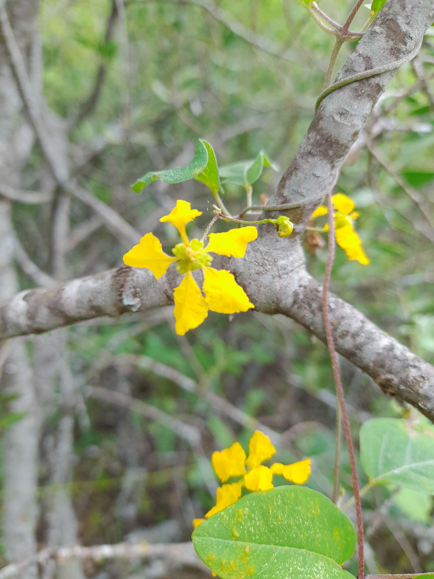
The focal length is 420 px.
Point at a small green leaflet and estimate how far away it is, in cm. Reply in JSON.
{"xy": [177, 172], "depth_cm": 9.1}
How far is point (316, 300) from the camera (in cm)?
9.9
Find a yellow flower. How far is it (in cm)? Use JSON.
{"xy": [191, 261], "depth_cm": 9.6}
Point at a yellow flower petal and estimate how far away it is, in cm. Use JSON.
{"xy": [188, 305], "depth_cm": 9.2}
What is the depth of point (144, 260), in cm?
9.2
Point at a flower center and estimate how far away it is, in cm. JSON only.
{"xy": [191, 256], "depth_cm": 9.6}
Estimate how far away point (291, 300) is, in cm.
10.0
